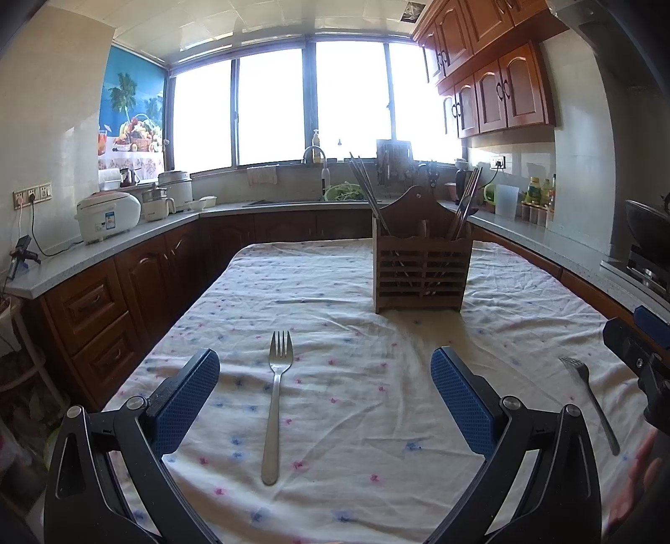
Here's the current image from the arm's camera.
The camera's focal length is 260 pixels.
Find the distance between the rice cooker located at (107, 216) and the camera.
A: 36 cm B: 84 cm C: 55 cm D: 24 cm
B
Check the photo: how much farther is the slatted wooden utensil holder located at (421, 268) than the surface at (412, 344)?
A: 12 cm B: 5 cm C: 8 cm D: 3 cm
B
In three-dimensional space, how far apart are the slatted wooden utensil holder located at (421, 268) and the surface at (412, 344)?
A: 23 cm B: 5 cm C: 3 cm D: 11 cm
D
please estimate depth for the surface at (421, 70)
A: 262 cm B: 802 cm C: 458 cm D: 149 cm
D
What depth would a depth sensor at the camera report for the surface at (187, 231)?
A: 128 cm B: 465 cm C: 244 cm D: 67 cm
A
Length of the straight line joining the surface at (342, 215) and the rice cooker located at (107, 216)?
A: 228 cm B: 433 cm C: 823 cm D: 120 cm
D
